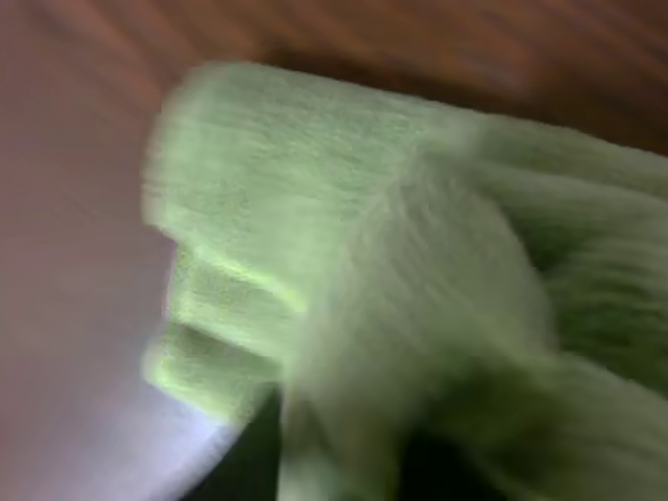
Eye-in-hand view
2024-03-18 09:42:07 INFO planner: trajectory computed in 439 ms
### Give me the depth of the cloth seen at (313, 237). [cm]
Around 12.7 centimetres

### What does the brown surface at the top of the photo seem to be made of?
It seems to be made of wood.

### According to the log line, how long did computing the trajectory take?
439 ms

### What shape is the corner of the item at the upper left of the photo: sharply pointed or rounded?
Rounded

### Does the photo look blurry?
Yes, the photo looks blurry.

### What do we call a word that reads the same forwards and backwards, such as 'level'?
It is called a palindrome.

